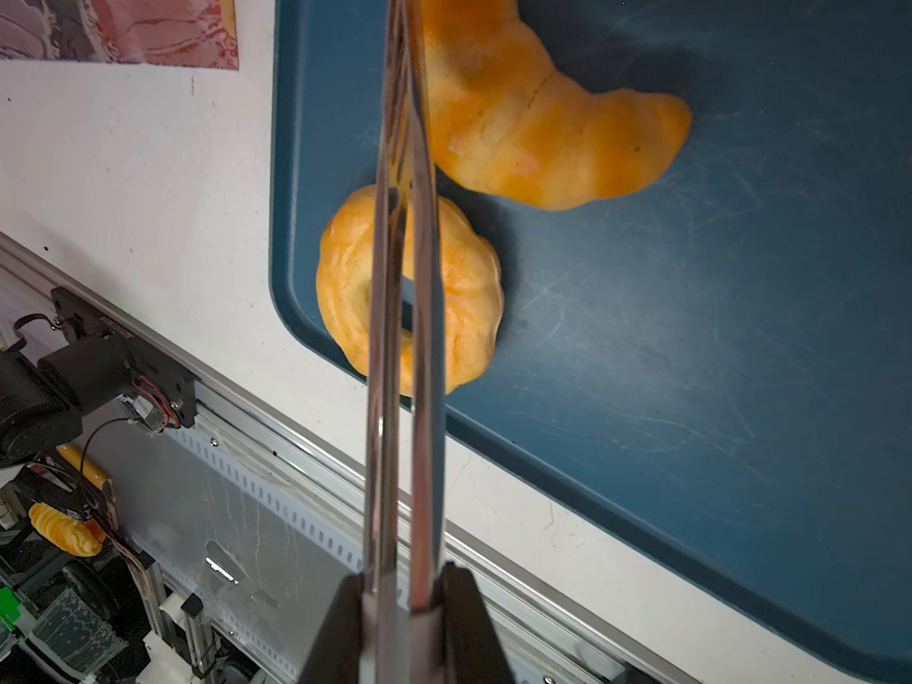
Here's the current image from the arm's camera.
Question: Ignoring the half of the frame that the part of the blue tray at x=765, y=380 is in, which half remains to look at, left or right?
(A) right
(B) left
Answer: B

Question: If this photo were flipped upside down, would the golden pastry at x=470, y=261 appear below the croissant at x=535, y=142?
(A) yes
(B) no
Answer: B

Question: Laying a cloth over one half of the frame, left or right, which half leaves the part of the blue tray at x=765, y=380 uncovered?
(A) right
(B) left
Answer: B

